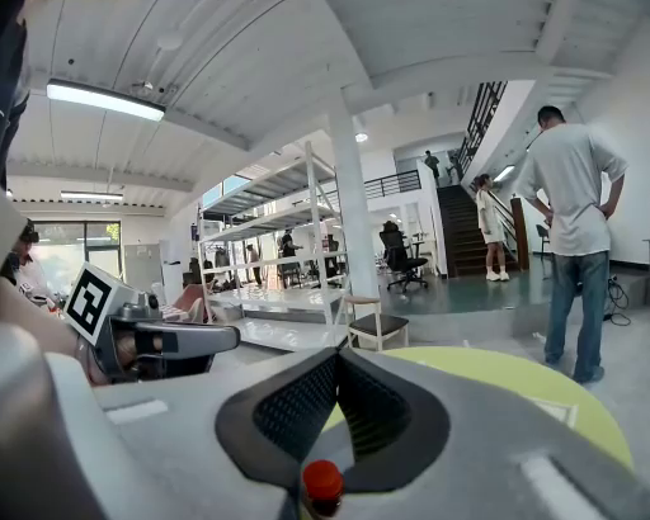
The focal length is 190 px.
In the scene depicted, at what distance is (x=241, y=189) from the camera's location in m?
1.937

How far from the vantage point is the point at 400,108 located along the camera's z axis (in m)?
5.623

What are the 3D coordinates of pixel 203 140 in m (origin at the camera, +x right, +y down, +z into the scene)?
(-1.767, -1.688, 2.249)

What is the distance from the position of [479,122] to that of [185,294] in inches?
254.53

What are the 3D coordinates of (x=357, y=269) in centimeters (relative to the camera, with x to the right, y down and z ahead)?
(31.2, 9.3, 183.2)

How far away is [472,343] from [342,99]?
9.436ft

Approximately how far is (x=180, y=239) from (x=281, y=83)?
4.906 m

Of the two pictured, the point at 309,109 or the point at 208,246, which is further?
the point at 208,246

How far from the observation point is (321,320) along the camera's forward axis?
7.638 feet

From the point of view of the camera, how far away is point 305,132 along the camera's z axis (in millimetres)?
2169

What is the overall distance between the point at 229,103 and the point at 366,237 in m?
2.191

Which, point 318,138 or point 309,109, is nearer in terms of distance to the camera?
point 309,109

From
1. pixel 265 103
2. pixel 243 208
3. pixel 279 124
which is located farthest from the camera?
pixel 243 208

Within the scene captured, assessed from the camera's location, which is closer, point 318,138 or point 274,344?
point 274,344

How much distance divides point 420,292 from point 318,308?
1.652 metres

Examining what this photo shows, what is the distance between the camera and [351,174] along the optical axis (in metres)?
1.832

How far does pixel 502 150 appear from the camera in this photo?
2.465 metres

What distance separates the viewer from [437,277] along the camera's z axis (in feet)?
10.555

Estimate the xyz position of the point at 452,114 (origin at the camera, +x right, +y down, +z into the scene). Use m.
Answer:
(4.500, -5.268, 4.979)

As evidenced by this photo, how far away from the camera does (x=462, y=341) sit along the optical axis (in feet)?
4.823

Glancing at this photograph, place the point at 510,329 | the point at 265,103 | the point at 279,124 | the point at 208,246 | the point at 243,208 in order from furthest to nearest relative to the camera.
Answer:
the point at 208,246 > the point at 243,208 > the point at 279,124 > the point at 265,103 > the point at 510,329

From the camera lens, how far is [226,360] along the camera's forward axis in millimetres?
1910

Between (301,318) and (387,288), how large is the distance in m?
1.453
